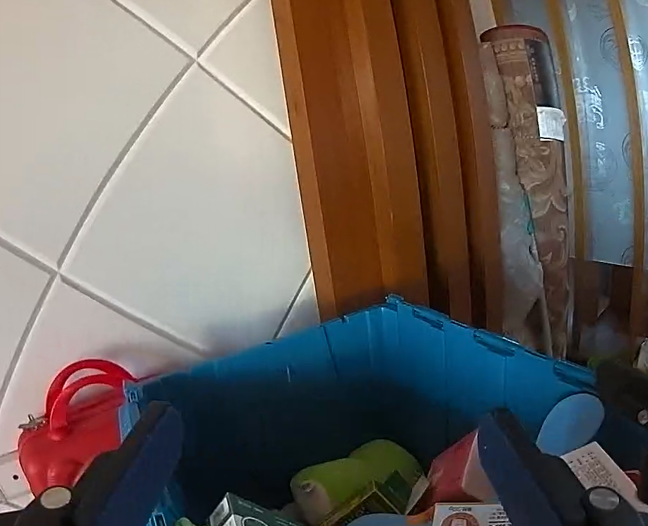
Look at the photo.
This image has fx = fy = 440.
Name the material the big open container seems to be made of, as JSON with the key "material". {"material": "plastic"}
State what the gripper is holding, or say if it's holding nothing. nothing
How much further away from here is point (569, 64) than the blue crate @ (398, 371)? 452 mm
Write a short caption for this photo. Gripper over a crate of assorted items
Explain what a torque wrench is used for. A torque wrench is used to tighten bolts or nuts to a specific torque.
